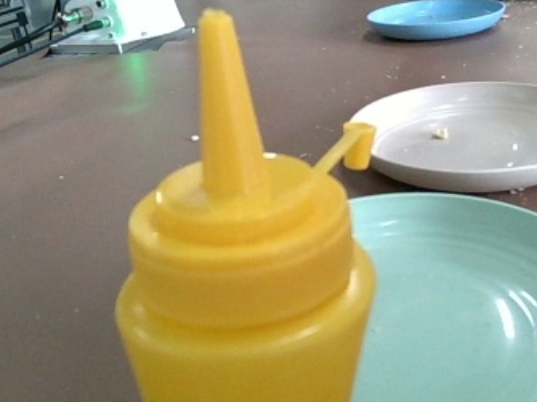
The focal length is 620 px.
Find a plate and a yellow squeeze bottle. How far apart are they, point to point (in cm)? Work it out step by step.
Plate: at (500, 338), depth ≈ 28.4 cm
Yellow squeeze bottle: at (247, 293), depth ≈ 8.8 cm
Difference in the image plane ≈ 10.8 cm
Depth difference = 28.4 - 8.8 = 19.6 cm
Distance = √(difference in the image plane² + depth difference²) = √(10.8² + 19.6²) = 22.4 cm
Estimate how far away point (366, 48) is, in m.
0.854
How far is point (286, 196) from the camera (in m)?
0.092
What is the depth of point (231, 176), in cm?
9.1
